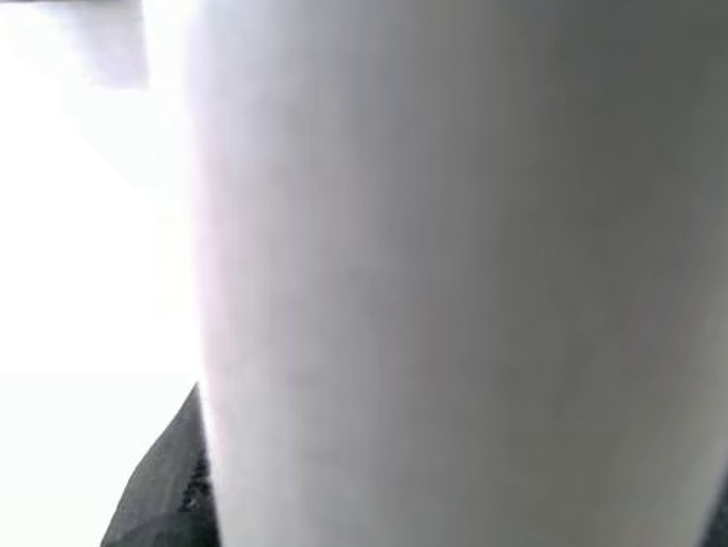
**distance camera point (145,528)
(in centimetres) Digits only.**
6.0

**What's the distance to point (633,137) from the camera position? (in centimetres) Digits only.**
4.4

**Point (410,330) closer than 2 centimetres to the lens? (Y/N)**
N

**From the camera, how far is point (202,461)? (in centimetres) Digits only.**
6.6

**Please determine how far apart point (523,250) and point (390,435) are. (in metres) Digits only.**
0.020

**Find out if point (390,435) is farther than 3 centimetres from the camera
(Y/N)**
Y

